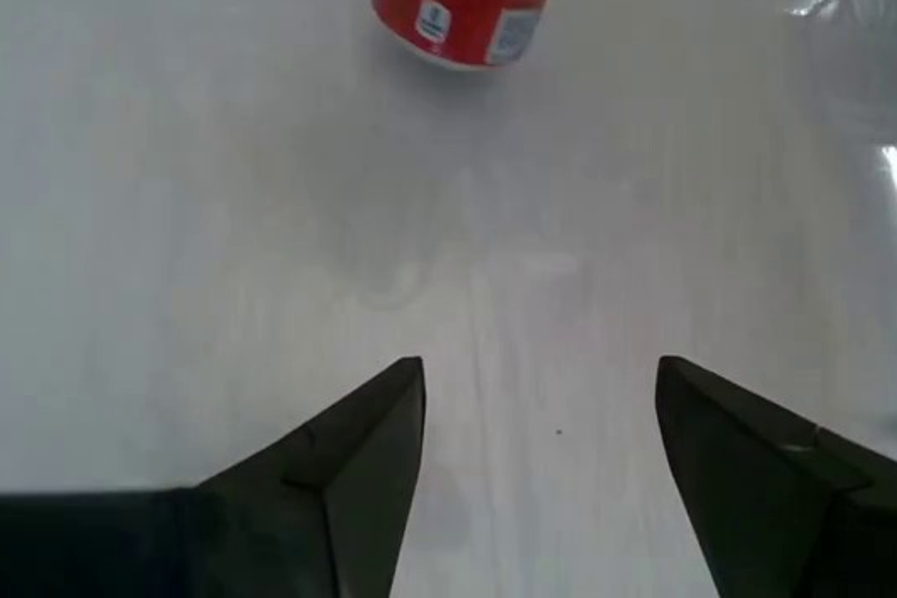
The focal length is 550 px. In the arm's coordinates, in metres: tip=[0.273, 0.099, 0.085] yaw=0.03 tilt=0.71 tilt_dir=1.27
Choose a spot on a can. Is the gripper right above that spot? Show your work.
Can: at (450, 21)
Where the gripper would land: (452, 421)
Offset right in the image ≈ -0.014 m
Offset up in the image ≈ 0.137 m
Image right, in the arm's axes = (cos(yaw), sin(yaw)) = (cos(0.03), sin(0.03)) = (1.000, 0.030)
Image up, in the arm's axes = (-sin(yaw), cos(yaw)) = (-0.030, 1.000)
Move = offset right * image right + offset up * image up = -0.014 * (1.000, 0.030) + 0.137 * (-0.030, 1.000) = (-0.018, 0.137) m
New position = tip + move = (0.273, 0.099) + (-0.018, 0.137) = (0.255, 0.236) m
Length of the move = sqrt((-0.018)^2 + 0.137^2) = 0.138 m
Lined up (within 0.02 m)? 0.138 >= 0.02, so no
